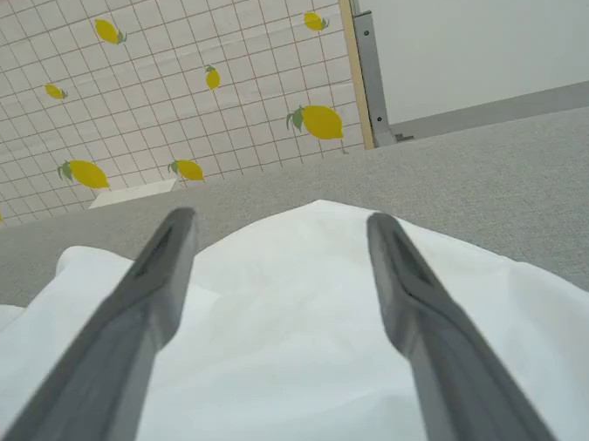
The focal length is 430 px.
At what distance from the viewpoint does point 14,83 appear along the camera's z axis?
0.892 metres

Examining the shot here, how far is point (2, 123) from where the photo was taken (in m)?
0.950

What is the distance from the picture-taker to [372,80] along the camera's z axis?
101.6cm

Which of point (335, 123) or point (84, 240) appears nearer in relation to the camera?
point (84, 240)

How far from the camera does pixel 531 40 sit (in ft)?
3.179

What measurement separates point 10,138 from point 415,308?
3.805 feet

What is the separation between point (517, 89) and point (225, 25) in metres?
0.714

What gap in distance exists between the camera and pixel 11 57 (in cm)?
85.6

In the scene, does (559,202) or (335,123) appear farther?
(335,123)

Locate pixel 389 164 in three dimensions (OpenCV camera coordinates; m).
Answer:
(0.088, -0.053, 0.401)

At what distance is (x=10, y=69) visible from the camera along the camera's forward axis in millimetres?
872

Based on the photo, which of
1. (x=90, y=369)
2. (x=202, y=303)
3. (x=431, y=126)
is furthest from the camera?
(x=431, y=126)

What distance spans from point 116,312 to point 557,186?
329 millimetres

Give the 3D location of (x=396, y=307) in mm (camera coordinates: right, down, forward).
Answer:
(20, 17, 87)

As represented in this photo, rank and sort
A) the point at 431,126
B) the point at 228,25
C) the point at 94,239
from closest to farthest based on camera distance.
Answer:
the point at 94,239 < the point at 228,25 < the point at 431,126

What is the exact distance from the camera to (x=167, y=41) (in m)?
0.835

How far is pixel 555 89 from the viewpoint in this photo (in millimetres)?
1036

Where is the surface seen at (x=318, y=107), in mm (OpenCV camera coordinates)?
(52, -243, 908)

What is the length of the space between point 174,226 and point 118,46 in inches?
35.19

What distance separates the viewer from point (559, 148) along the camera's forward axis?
362 millimetres

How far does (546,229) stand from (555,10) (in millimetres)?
899

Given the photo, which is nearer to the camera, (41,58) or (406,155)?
(406,155)

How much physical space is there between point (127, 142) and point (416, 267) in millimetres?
995
